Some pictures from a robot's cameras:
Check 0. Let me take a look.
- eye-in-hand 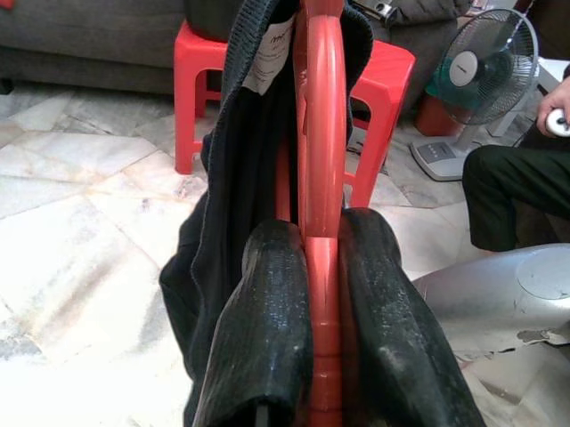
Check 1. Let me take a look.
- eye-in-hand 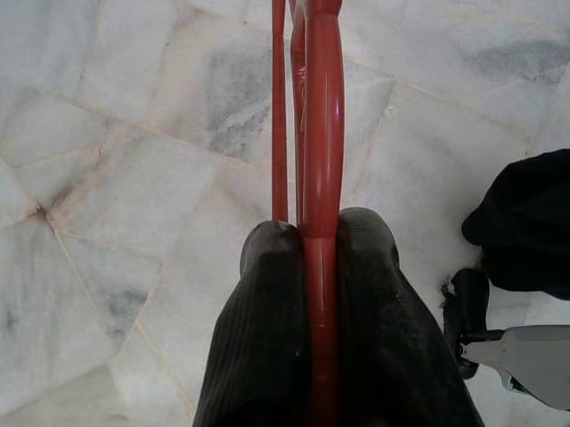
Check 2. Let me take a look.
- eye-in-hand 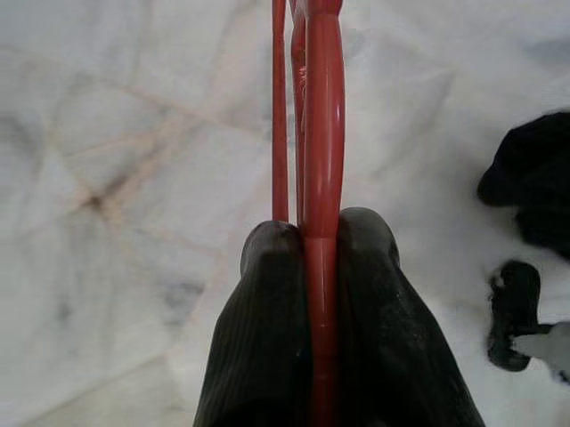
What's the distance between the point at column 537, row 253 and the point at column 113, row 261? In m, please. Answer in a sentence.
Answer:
The distance from the point at column 537, row 253 to the point at column 113, row 261 is 0.768 meters.
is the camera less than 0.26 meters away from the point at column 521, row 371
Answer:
No
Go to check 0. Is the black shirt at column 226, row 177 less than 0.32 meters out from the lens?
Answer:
Yes
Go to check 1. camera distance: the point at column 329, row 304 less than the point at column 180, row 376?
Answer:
Yes
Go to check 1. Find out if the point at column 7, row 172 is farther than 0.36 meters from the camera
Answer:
Yes
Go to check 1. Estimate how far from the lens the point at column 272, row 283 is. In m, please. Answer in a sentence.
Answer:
Measured from the camera, the point at column 272, row 283 is 0.067 meters away.
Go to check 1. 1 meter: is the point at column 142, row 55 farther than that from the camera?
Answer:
No
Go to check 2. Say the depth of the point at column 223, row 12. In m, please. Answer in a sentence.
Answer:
The point at column 223, row 12 sits 0.656 meters from the camera.
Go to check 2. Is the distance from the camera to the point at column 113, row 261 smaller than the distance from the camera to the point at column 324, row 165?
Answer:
No
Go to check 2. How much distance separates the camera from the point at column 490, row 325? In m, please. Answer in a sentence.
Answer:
Seen from the camera, the point at column 490, row 325 lies at a depth of 0.640 meters.
